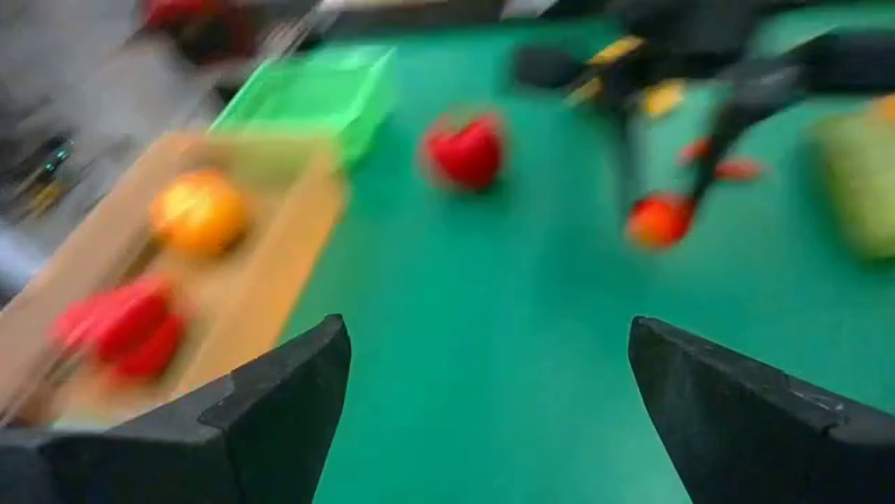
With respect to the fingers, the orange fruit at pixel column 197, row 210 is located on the left.
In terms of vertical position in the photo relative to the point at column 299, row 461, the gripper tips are further up.
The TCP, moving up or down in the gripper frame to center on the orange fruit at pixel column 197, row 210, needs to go 4 cm down.
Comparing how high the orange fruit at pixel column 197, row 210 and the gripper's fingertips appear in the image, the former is higher.
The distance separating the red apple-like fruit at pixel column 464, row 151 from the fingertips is 26 cm.
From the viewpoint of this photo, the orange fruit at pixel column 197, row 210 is 37 cm away.
